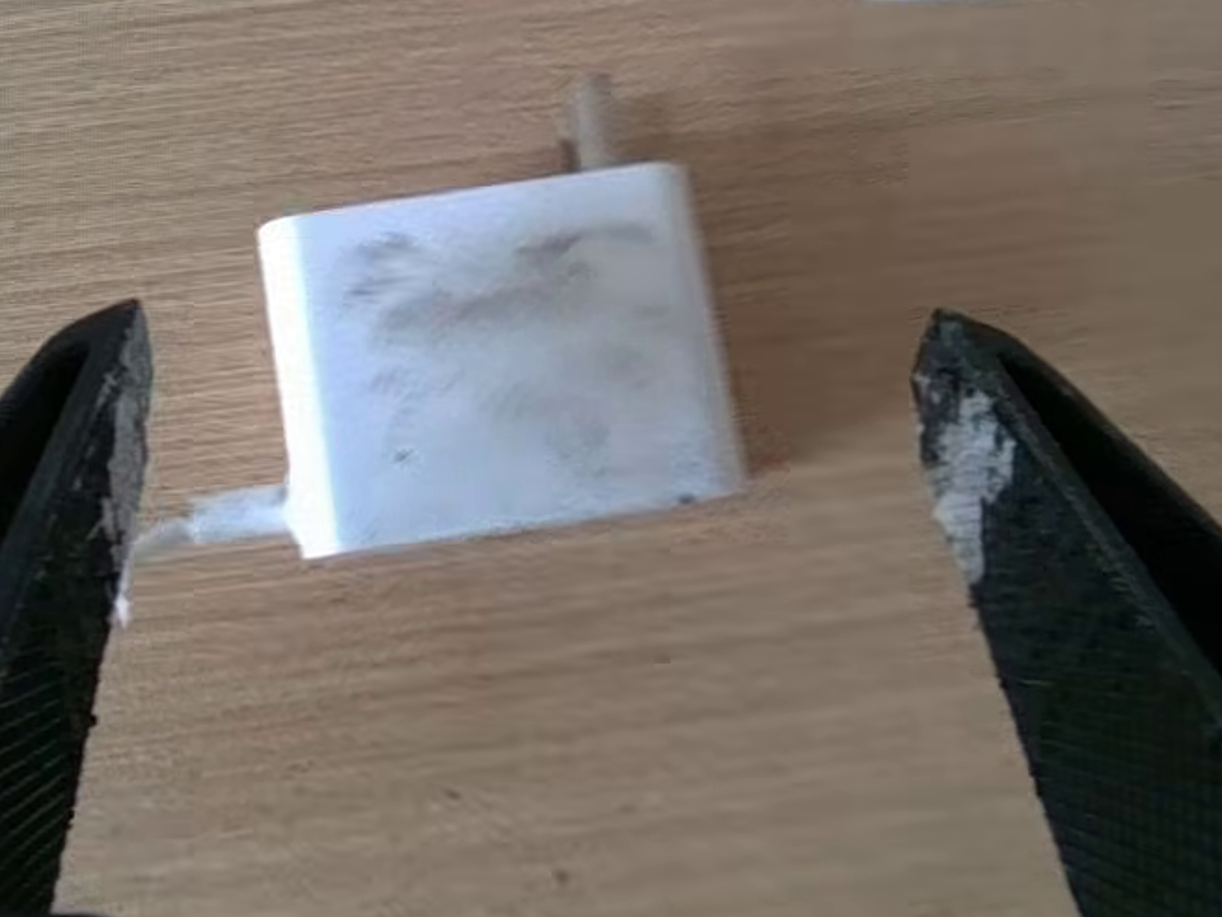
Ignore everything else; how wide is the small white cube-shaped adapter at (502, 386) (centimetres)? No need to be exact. 6 cm
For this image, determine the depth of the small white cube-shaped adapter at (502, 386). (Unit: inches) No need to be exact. 6 in
